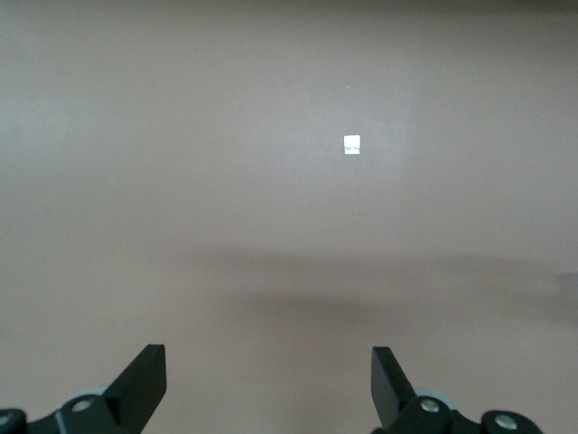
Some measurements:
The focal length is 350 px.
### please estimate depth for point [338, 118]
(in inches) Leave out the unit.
22.9

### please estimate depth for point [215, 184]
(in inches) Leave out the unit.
24.1

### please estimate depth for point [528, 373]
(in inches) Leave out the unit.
23.6

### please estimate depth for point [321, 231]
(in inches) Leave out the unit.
23.8

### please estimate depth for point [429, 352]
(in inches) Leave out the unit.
24.0

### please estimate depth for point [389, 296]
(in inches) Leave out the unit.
23.9

